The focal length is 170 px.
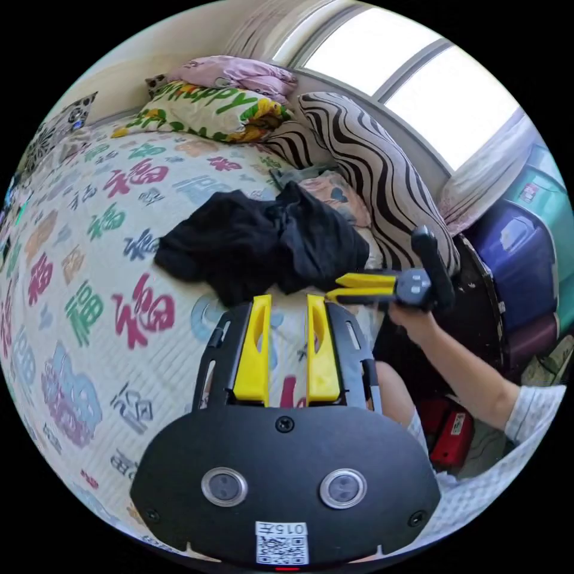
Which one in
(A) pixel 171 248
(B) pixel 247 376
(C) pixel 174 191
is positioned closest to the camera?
(B) pixel 247 376

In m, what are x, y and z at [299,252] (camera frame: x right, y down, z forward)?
(0.022, -0.092, 0.377)

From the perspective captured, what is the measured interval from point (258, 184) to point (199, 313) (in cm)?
50.4

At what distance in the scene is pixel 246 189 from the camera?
0.490 meters

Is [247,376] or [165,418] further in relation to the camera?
[165,418]

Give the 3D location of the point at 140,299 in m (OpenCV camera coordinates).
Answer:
(-0.272, 0.011, 0.236)

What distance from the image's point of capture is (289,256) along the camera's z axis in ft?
1.170

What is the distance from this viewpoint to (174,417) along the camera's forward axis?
0.617ft

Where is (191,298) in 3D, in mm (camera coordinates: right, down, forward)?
(-183, 9, 285)

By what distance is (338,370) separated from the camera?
70 mm

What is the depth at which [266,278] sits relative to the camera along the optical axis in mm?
353

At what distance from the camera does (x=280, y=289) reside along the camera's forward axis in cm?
38.6

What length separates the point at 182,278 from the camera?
286 mm

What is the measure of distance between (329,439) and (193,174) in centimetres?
66.7

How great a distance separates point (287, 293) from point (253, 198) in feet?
1.109

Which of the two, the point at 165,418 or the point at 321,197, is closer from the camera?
the point at 165,418

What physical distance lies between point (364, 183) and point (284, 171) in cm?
32.0

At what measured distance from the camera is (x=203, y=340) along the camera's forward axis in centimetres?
26.4

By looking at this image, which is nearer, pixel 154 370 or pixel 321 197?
pixel 154 370

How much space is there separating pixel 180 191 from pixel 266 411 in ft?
1.813

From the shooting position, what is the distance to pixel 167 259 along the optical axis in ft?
0.883

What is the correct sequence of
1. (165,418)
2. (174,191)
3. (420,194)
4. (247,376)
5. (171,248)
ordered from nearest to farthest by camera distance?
(247,376)
(165,418)
(171,248)
(174,191)
(420,194)

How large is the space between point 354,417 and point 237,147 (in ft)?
3.319
